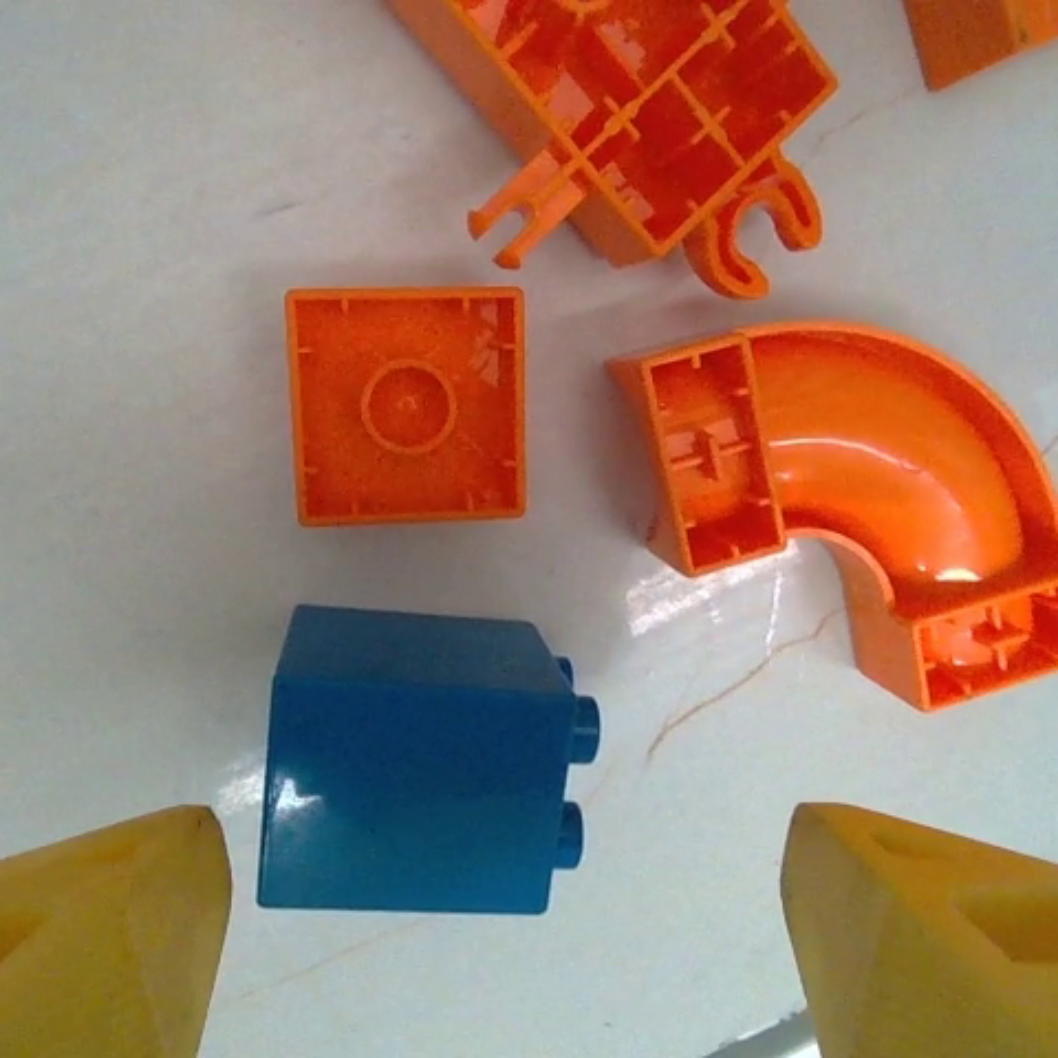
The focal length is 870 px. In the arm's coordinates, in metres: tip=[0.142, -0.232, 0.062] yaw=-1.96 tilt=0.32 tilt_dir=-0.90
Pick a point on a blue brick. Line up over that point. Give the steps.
Blue brick: pixel (413, 761)
Where the gripper would land: (482, 780)
Gap right in the image: about -0.009 m
Gap up in the image: about 0.003 m
Image right, in the arm's axes = (cos(yaw), sin(yaw)) = (cos(-1.96), sin(-1.96)) = (-0.379, -0.925)
Image up, in the arm's axes = (-sin(yaw), cos(yaw)) = (0.925, -0.379)
Move = gap right * image right + gap up * image up = -0.009 * (-0.379, -0.925) + 0.003 * (0.925, -0.379) = (0.006, 0.007) m
Goal = tip + move = (0.142, -0.232) + (0.006, 0.007) = (0.148, -0.225) m
Distance to move = sqrt(0.006^2 + 0.007^2) = 0.009 m
Lined up already (within 0.02 m)? 0.009 < 0.02, so yes
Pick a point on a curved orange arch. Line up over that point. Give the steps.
Curved orange arch: pixel (887, 497)
Where the gripper would land: (482, 780)
Gap right in the image: about 0.066 m
Gap up in the image: about 0.032 m
Image right, in the arm's axes = (cos(yaw), sin(yaw)) = (cos(-1.96), sin(-1.96)) = (-0.379, -0.925)
Image up, in the arm's axes = (-sin(yaw), cos(yaw)) = (0.925, -0.379)
Move = gap right * image right + gap up * image up = 0.066 * (-0.379, -0.925) + 0.032 * (0.925, -0.379) = (0.005, -0.073) m
Goal = tip + move = (0.142, -0.232) + (0.005, -0.073) = (0.147, -0.305) m
Distance to move = sqrt(0.005^2 + (-0.073)^2) = 0.073 m
Lined up already (within 0.02 m)? 0.073 >= 0.02, so no
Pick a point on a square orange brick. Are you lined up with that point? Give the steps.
Square orange brick: pixel (406, 402)
Where the gripper would land: (482, 780)
Gap right in the image: about -0.006 m
Gap up in the image: about 0.047 m
Image right, in the arm's axes = (cos(yaw), sin(yaw)) = (cos(-1.96), sin(-1.96)) = (-0.379, -0.925)
Image up, in the arm's axes = (-sin(yaw), cos(yaw)) = (0.925, -0.379)
Move = gap right * image right + gap up * image up = -0.006 * (-0.379, -0.925) + 0.047 * (0.925, -0.379) = (0.046, -0.012) m
Goal = tip + move = (0.142, -0.232) + (0.046, -0.012) = (0.188, -0.244) m
Distance to move = sqrt(0.046^2 + (-0.012)^2) = 0.048 m
Lined up (within 0.02 m)? 0.048 >= 0.02, so no
